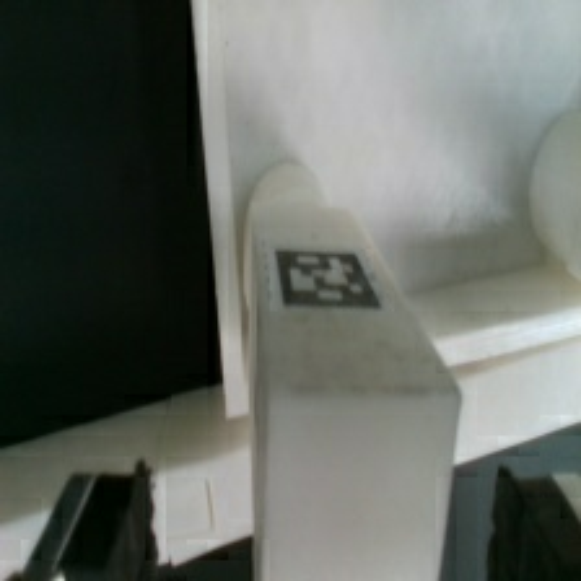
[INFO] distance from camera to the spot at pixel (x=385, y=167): 0.157 meters
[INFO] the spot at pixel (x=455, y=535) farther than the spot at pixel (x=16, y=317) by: 0.050 meters
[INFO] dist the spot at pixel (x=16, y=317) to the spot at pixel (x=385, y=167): 0.140 meters
